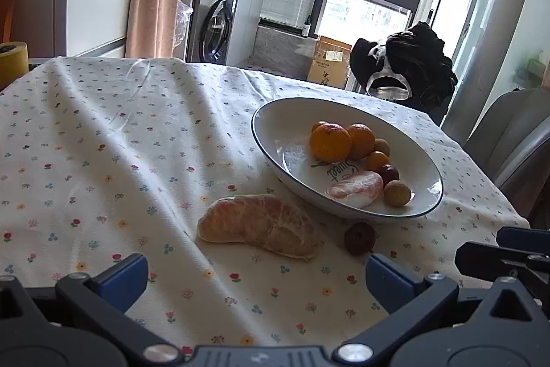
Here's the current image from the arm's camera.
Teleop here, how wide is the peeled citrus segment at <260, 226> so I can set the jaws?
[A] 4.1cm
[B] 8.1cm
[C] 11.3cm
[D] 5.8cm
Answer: A
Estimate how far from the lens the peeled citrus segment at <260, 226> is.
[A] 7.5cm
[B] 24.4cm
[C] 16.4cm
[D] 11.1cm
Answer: B
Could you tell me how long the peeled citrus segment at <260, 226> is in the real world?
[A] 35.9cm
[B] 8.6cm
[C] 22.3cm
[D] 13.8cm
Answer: B
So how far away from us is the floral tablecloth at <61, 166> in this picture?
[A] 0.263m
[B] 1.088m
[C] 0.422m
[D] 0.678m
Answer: A
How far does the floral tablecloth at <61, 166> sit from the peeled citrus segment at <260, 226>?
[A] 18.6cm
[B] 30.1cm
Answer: A
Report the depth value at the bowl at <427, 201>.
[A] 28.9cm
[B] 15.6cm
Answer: A
